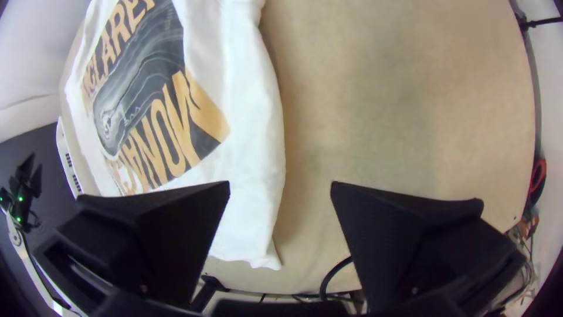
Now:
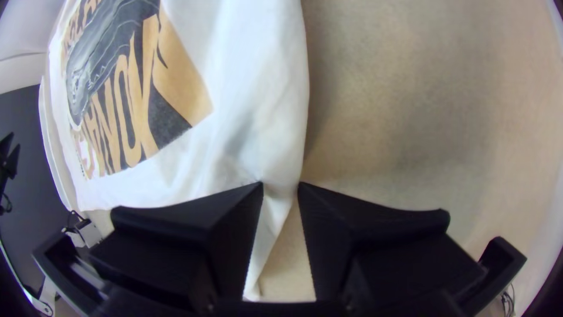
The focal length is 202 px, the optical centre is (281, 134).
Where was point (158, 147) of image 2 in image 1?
[200, 158]
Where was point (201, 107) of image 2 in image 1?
[224, 130]
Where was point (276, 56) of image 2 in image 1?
[263, 96]
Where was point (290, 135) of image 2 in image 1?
[278, 139]
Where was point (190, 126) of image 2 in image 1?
[219, 142]
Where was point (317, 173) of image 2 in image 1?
[300, 159]
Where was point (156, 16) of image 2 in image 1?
[182, 74]
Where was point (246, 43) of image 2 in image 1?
[245, 90]
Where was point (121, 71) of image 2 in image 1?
[158, 111]
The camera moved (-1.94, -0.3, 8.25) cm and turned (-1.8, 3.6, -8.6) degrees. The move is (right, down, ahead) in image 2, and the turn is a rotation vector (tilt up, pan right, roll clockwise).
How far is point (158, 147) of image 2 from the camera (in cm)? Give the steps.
Same point in image 1: (200, 158)
Lens distortion: too large to triangulate
Depth by eye ≈ 13.7 cm
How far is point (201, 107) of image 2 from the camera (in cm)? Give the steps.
Same point in image 1: (224, 130)
Lens distortion: too large to triangulate
Depth by eye ≈ 12.4 cm
